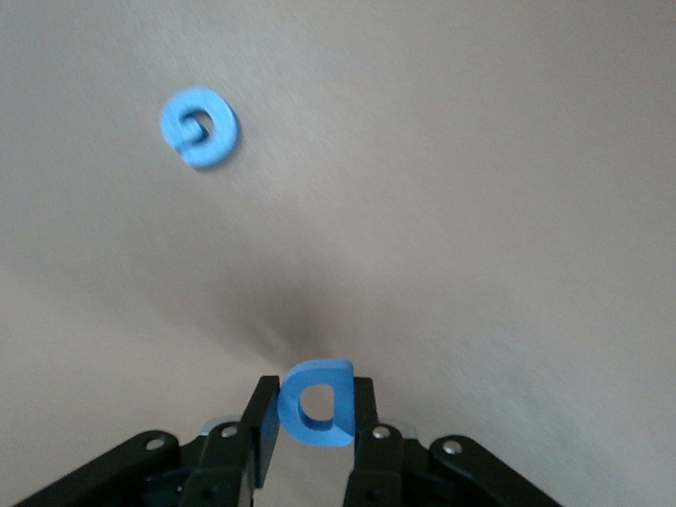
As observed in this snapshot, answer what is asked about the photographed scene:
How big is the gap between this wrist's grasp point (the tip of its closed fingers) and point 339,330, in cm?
4.1

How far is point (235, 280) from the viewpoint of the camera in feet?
0.62

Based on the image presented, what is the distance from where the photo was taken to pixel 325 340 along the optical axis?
192 mm

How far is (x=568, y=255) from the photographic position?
189 mm

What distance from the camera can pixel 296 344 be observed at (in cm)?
19.2

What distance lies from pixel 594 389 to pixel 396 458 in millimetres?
140

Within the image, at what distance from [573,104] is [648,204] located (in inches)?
2.30

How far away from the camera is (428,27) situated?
0.18 metres

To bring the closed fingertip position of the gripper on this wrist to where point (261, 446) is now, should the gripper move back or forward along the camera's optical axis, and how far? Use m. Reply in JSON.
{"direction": "back", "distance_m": 0.038}

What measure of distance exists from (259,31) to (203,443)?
16.6 centimetres

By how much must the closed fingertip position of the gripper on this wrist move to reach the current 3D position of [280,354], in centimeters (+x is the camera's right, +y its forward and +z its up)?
(-1.8, 2.8, 1.7)

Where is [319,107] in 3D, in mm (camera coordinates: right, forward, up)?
(-10, 183, 67)

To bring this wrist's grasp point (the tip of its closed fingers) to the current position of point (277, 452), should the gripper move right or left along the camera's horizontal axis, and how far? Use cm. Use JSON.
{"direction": "left", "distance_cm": 2.0}

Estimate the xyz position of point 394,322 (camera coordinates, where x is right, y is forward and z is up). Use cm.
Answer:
(2.5, 19.1, -3.0)

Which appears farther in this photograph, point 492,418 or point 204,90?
point 492,418

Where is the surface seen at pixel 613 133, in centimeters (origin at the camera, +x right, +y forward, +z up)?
(12.4, 18.5, 5.7)

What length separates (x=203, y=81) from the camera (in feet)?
0.59

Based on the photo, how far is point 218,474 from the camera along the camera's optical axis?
0.300 feet

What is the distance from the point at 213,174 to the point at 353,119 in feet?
0.22

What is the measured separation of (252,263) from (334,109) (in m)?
0.08

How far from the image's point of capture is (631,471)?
0.20m

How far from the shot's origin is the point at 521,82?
0.18 metres

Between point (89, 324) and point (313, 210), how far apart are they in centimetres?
11.8
